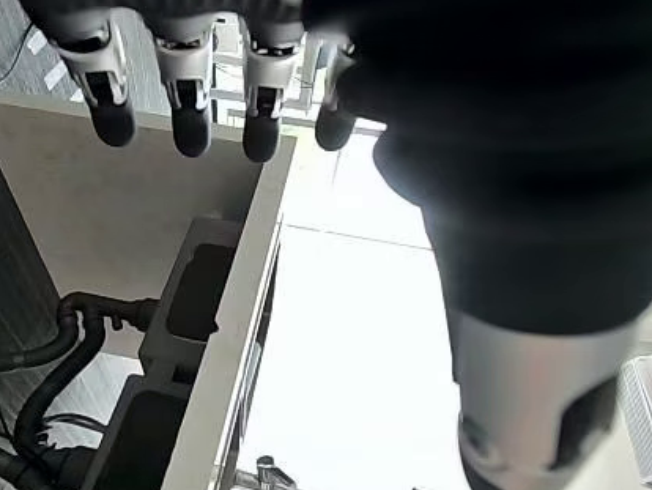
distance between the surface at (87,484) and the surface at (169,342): 24.2 cm.
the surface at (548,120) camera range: 5.5 cm.
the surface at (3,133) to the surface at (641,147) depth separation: 98.4 cm.
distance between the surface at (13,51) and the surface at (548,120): 138.1 cm.
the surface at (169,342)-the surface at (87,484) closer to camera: The surface at (87,484).
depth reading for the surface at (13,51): 110.5 cm.
